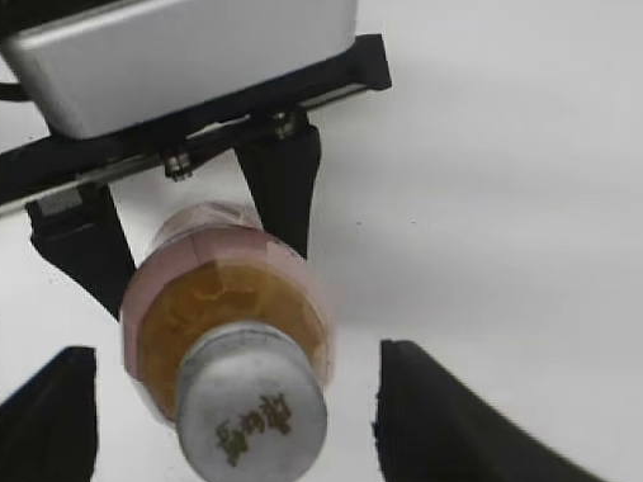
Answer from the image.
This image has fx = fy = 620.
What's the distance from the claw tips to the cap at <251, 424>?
0.8 centimetres
